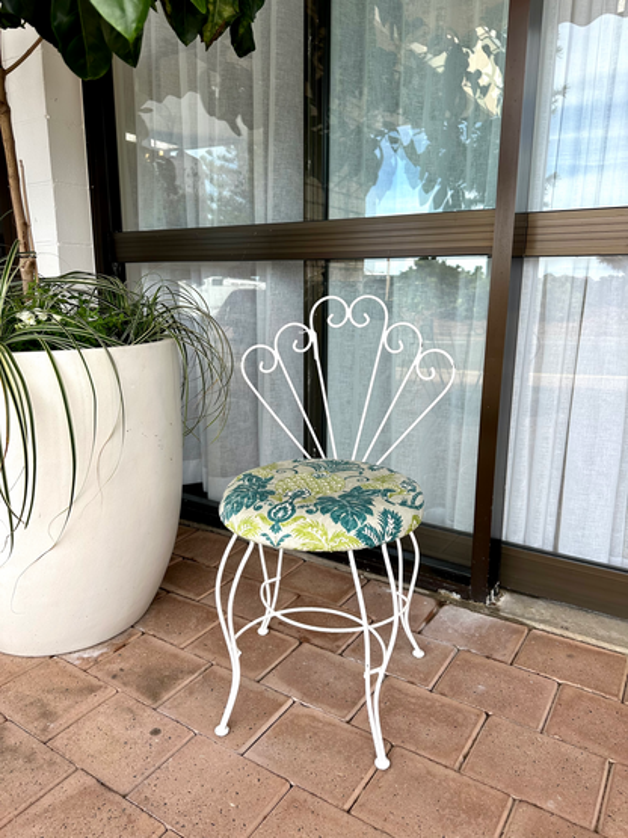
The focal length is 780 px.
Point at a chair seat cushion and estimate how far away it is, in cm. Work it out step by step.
Location: (322, 505)
Edge pixels: (221, 505), (421, 505)
Span in pixels = 421 − 221 = 200 px
Physical span ≈ 33.7 cm
Distance = focal length × physical span / span in pixels = 780 × 33.7 / 200 = 131.4 cm
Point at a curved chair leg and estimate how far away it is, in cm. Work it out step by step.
Location: (367, 659)
Edge pixels: (382, 544), (382, 770)
Span in pixels = 770 − 544 = 226 px
Physical span ≈ 37.3 cm
Distance = focal length × physical span / span in pixels = 780 × 37.3 / 226 = 128.7 cm
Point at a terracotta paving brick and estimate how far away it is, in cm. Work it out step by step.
Location: (121, 742)
Edge pixels: (50, 746), (192, 734)
Span in pixels = √((192 − 50)² + (746 − 734)²) = 143 px
Physical span ≈ 24.6 cm
Distance = focal length × physical span / span in pixels = 780 × 24.6 / 143 = 134.2 cm
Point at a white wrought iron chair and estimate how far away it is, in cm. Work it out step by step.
Location: (332, 508)
Edge pixels: (364, 295), (378, 766)
Span in pixels = √((378 − 364)² + (766 − 295)²) = 471 px
Physical span ≈ 79.3 cm
Distance = focal length × physical span / span in pixels = 780 × 79.3 / 471 = 131.3 cm
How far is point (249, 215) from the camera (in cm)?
200.7
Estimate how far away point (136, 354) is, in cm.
147.0
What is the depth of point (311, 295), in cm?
195.0
